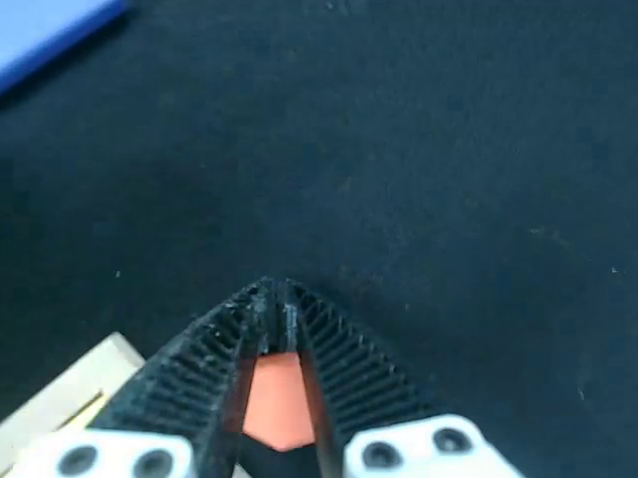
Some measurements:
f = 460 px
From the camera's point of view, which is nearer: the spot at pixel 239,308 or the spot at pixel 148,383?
The spot at pixel 148,383.

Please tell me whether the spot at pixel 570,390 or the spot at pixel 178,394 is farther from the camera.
The spot at pixel 570,390.

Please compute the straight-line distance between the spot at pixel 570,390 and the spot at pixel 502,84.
11.0 centimetres.

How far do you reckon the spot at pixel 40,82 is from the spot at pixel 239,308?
8.6 centimetres.

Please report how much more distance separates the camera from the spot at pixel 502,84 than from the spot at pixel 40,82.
2.8 centimetres.

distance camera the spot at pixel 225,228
13.9 centimetres.

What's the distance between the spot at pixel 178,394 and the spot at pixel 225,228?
6.1 centimetres.

